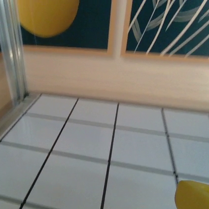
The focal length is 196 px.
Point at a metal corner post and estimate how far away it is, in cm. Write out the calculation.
Pixel: (10, 49)
Edge pixels: (1, 52), (22, 48)
Apparent span = √((22 − 1)² + (52 − 48)²) = 21 px
Actual span ≈ 5.3 cm
Depth = focal length × actual span ÷ apparent span = 196 × 5.3 ÷ 21 = 49.5 cm
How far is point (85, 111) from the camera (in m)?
0.443
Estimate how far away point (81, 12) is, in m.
0.427
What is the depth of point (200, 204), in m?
0.077
